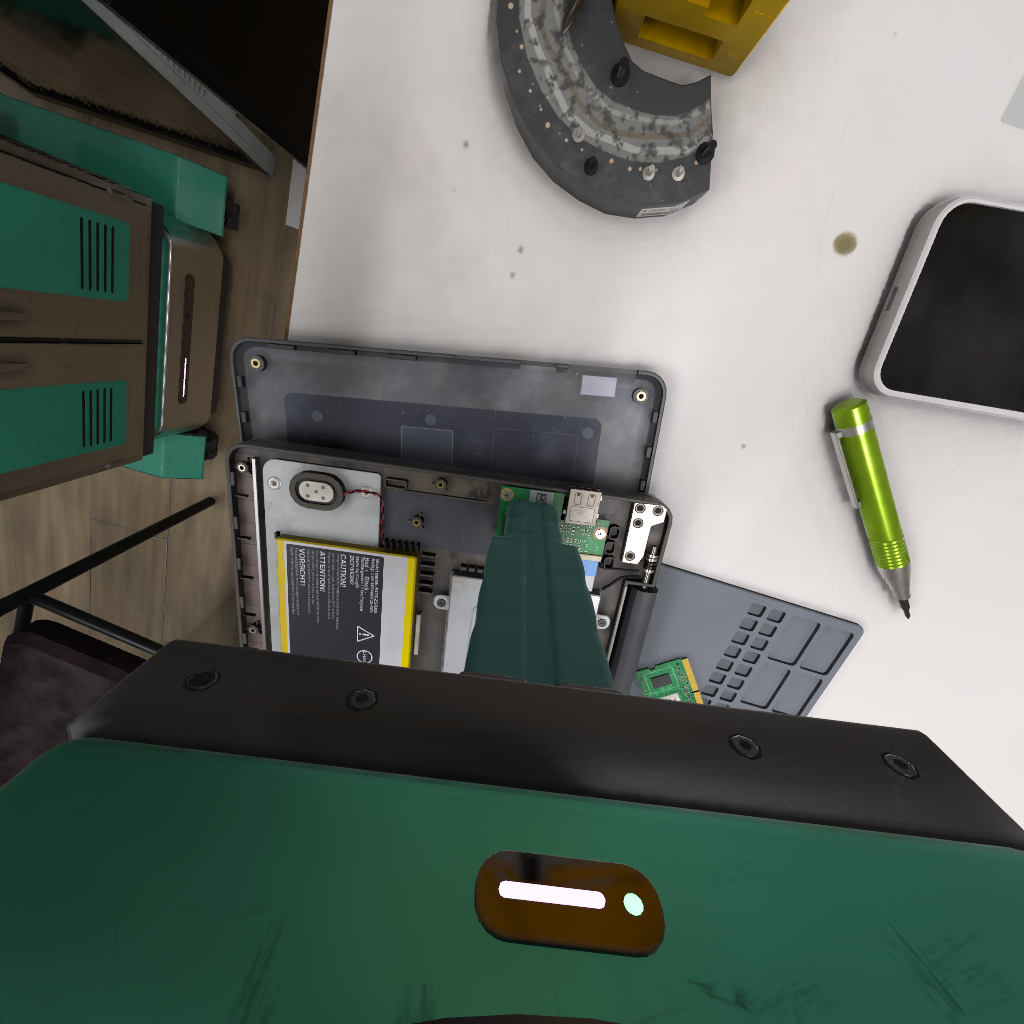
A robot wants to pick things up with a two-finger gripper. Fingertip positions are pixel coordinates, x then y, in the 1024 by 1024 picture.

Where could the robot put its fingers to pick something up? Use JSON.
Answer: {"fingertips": [[831, 533], [909, 500]]}

